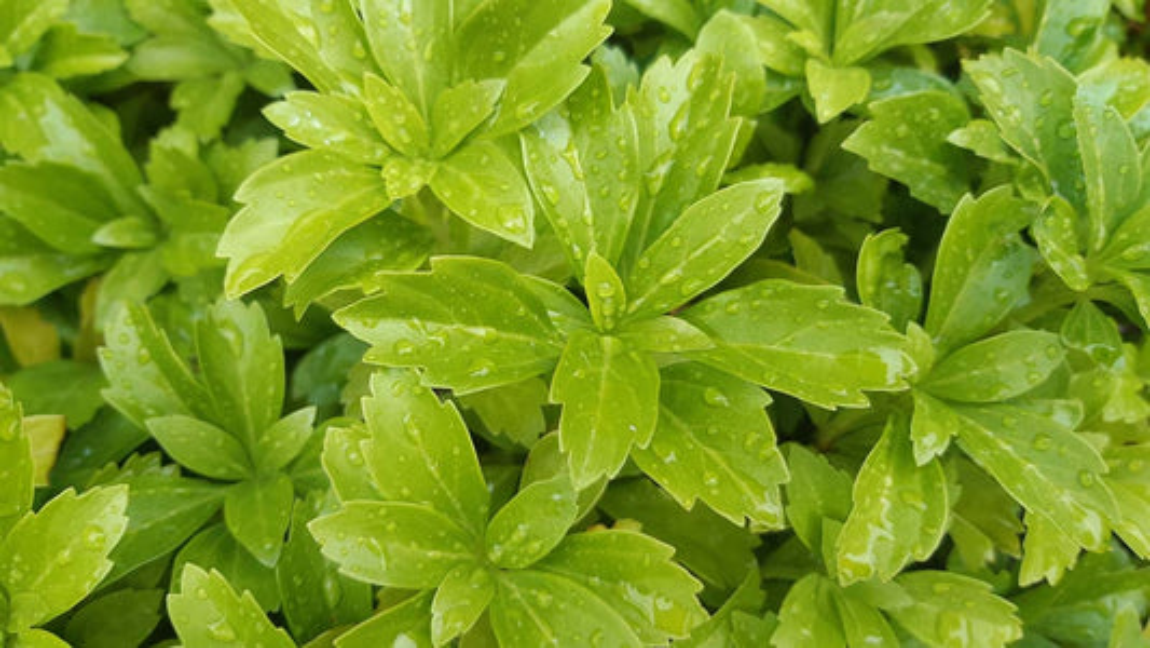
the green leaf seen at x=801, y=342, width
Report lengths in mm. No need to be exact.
24

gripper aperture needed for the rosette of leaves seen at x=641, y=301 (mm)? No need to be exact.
115

